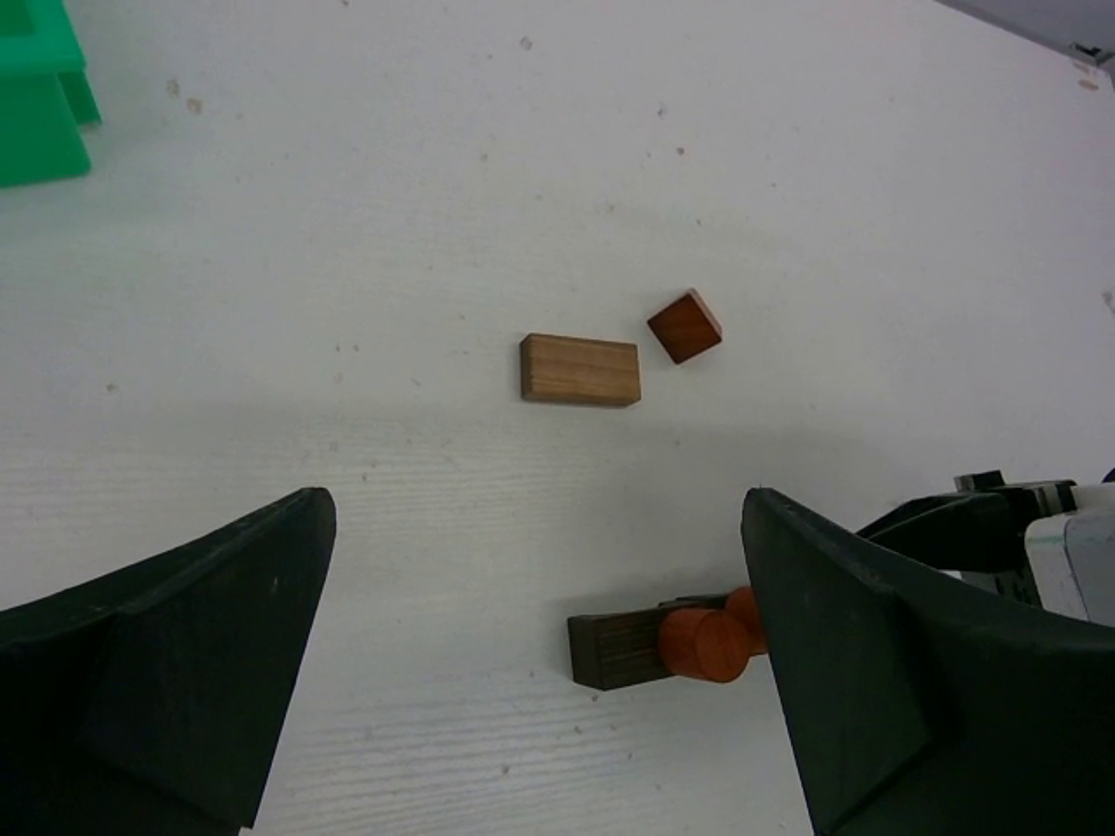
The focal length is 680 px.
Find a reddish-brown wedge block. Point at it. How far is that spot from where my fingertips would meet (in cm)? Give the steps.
Where the fingertips would meet: at (531, 535), depth: about 14.8 cm
Reddish-brown wedge block: at (687, 330), depth: about 36.2 cm
Ahead = object depth - fingertip depth = 36.2 - 14.8 = 21.4 cm
Right of the fingertips: about 7.1 cm
Down from the fingertips: about -7.4 cm
Straight-line distance = sqrt(ahead^2 + right^2 + down^2) = sqrt(21.4^2 + 7.1^2 + (-7.4)^2) = 23.7 cm
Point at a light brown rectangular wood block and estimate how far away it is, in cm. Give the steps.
Position in the image: (567, 370)
Opposite edges: (578, 402), (582, 339)
Apparent size = sqrt((582 - 578)^2 + (402 - 339)^2) = 63 px
Actual size: about 3.1 cm
Depth = focal length * actual size / apparent size = 680 * 3.1 / 63 = 33.5 cm
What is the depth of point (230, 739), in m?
0.105
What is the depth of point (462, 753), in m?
0.283
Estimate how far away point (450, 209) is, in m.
0.342
